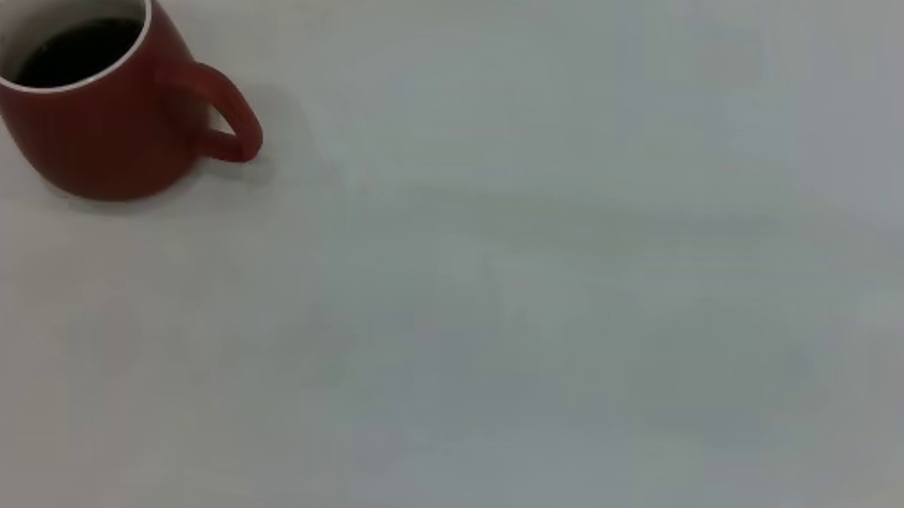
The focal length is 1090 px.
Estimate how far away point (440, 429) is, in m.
0.506
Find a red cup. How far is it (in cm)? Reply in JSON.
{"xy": [119, 134], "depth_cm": 52.5}
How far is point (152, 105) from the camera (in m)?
0.524
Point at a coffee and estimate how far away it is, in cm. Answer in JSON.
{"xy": [90, 47], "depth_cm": 55.0}
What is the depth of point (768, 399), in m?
0.515
